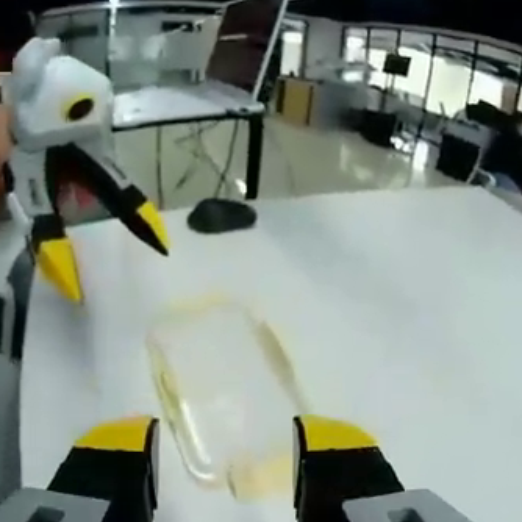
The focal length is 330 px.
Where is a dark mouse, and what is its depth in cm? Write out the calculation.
Pixel: (214, 216)
Edges: (188, 216), (255, 216)
Apparent size = 255 − 188 = 67 px
Real size ≈ 9.8 cm
Depth = focal length × real size ÷ apparent size = 330 × 9.8 ÷ 67 = 48.3 cm
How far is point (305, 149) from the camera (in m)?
3.503
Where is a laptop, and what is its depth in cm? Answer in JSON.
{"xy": [225, 94], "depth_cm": 62.7}
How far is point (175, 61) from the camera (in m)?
4.412
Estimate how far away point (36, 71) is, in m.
0.188
